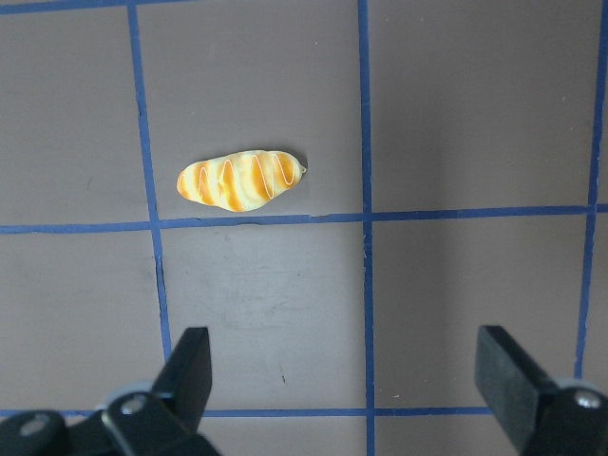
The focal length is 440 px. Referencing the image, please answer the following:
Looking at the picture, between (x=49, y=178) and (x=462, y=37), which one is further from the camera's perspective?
(x=49, y=178)

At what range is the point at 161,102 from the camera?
0.477 metres

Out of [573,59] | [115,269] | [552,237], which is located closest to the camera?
[573,59]

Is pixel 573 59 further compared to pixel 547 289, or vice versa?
pixel 547 289

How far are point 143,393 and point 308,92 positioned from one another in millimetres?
409

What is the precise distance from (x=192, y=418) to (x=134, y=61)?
44.7 centimetres

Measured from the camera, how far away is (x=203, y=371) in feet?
0.434

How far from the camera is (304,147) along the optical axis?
0.479m

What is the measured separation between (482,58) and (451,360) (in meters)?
0.335

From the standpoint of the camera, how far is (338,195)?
0.487 meters

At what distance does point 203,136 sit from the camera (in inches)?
18.97

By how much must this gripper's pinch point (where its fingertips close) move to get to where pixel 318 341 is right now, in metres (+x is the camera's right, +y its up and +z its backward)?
(-0.003, -0.097, -0.363)

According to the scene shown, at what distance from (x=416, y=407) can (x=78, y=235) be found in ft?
1.462

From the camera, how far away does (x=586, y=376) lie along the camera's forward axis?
51.3cm

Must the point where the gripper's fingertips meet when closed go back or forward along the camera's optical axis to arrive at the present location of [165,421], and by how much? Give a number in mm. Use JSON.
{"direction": "back", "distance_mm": 67}

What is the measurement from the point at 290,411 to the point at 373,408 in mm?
101

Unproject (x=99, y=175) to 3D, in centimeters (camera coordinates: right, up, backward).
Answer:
(-23.8, 5.7, -49.6)

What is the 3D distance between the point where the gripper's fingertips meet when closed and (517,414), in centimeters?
6.1

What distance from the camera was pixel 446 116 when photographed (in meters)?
0.465

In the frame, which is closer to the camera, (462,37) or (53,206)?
(462,37)

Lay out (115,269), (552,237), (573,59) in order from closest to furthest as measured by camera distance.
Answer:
1. (573,59)
2. (552,237)
3. (115,269)

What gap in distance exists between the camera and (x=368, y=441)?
0.544m

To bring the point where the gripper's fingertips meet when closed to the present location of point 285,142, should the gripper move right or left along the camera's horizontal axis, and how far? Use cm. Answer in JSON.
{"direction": "left", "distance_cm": 4.0}

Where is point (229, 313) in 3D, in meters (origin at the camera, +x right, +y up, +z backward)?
(-0.097, -0.102, -0.521)

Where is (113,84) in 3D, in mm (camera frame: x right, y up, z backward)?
(-213, 153, -476)

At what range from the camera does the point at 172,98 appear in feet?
1.561

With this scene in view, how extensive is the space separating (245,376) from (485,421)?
0.293m
